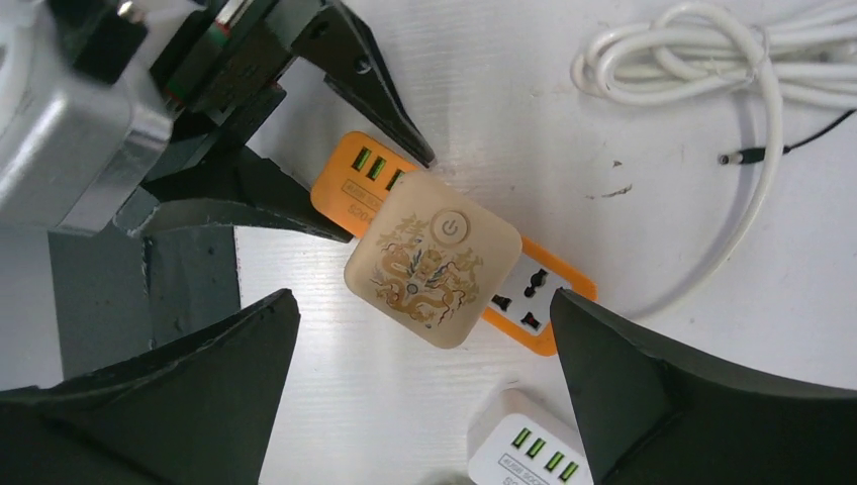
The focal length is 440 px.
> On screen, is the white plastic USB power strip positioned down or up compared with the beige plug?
down
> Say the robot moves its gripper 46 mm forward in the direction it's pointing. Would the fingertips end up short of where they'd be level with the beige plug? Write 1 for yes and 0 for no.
0
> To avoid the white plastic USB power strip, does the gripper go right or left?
left
